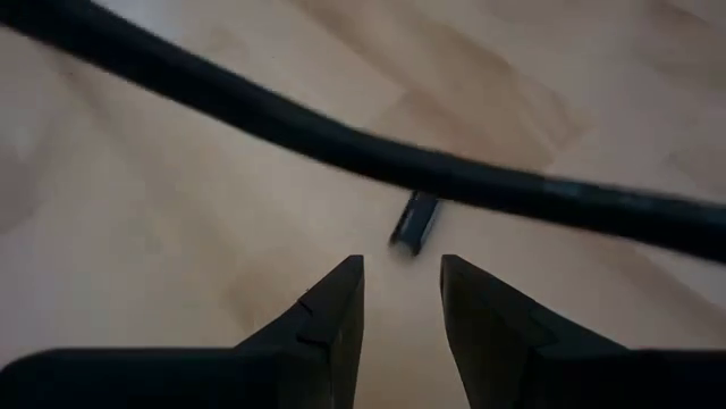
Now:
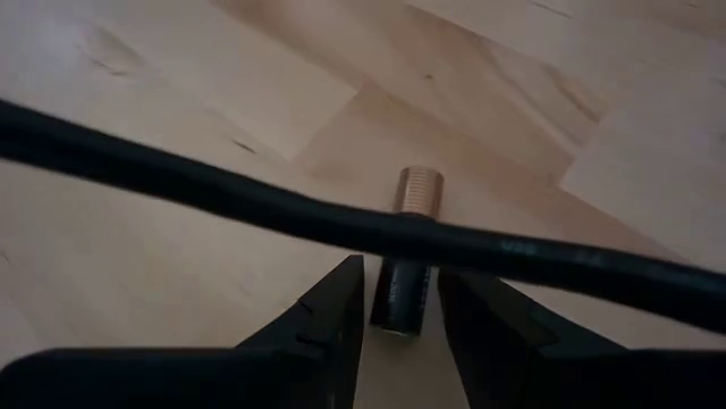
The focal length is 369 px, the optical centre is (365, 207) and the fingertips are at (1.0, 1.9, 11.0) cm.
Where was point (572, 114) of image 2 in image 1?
[561, 128]
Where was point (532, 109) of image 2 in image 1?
[533, 121]
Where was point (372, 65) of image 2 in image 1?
[420, 74]
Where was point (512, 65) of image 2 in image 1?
[526, 87]
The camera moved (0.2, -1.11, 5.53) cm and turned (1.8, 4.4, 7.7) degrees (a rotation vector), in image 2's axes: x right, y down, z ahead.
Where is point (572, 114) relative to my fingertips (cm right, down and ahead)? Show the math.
Same point in image 1: (561, 128)
Lens distortion: small
With the camera's turn undone = (561, 128) rotated by (-1.8, -4.4, -7.7) degrees = (514, 120)
Parallax in x = 514 - 572 = -58 px
Pixels from centre = 514 - 365 = 149 px
Depth = (focal length · move right - pixels from centre · move ahead) / parallax = (369 · 0.2 - 149 · 5.53) / (-58) = (73.8 - 823.97) / (-58) = -750.17 / (-58) = 12.9 cm
Right of the camera = (x - centre x) · depth / focal length = (572 - 365) · 12.9 / 369 = 7.2 cm
Down from the camera = (y - centre y) · depth / focal length = (114 - 207) · 12.9 / 369 = -3.3 cm
Offset = (right, down, depth) - fingertips = (7.2, -3.3, 12.9) - (1.0, 1.9, 11.0) = (6.2, -5.2, 1.9) cm
Between the fingers? no
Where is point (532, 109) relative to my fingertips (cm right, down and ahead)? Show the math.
Same point in image 1: (533, 121)
Lens distortion: small
With the camera's turn undone = (533, 121) rotated by (-1.8, -4.4, -7.7) degrees = (487, 116)
Parallax in x = 487 - 532 = -45 px
Pixels from centre = 487 - 365 = 122 px
Depth = (focal length · move right - pixels from centre · move ahead) / parallax = (369 · 0.2 - 122 · 5.53) / (-45) = (73.8 - 674.66) / (-45) = -600.86 / (-45) = 13.4 cm
Right of the camera = (x - centre x) · depth / focal length = (532 - 365) · 13.4 / 369 = 6.1 cm
Down from the camera = (y - centre y) · depth / focal length = (109 - 207) · 13.4 / 369 = -3.6 cm
Offset = (right, down, depth) - fingertips = (6.1, -3.6, 13.4) - (1.0, 1.9, 11.0) = (5.1, -5.5, 2.4) cm
Between the fingers? no
